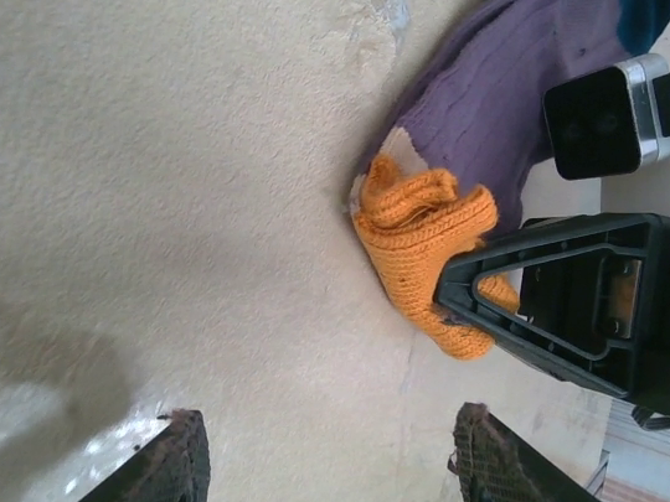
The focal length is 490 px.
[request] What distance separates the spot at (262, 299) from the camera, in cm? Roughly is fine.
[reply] 12 centimeters.
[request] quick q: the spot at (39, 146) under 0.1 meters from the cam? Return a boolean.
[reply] True
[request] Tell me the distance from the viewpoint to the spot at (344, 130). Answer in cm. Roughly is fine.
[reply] 14 centimeters.
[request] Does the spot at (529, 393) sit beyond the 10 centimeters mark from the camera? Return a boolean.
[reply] True
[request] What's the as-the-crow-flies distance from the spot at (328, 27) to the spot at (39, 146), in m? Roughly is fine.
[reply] 0.08 meters.
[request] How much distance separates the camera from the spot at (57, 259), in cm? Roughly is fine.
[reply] 8 centimeters.
